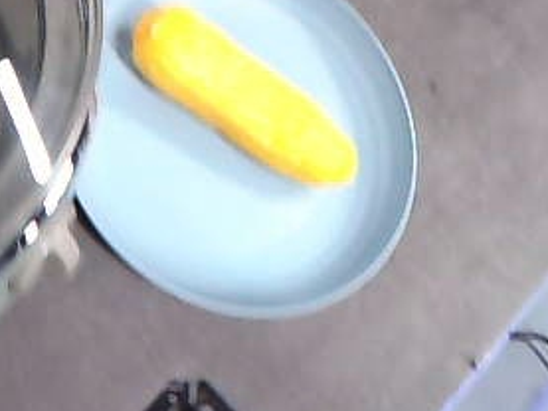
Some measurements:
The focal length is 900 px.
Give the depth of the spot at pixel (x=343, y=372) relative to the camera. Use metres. The camera is 0.468 m from the spot at pixel (x=343, y=372).
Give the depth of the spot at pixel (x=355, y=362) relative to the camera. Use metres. The camera is 0.473 m from the spot at pixel (x=355, y=362).
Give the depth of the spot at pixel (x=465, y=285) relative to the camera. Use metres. The camera is 0.513 m from the spot at pixel (x=465, y=285).
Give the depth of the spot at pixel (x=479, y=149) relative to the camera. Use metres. The camera is 0.545 m from the spot at pixel (x=479, y=149).
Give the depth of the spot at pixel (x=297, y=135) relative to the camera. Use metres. The camera is 0.452 m from the spot at pixel (x=297, y=135).
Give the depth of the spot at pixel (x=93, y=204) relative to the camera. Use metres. The camera is 0.424 m from the spot at pixel (x=93, y=204).
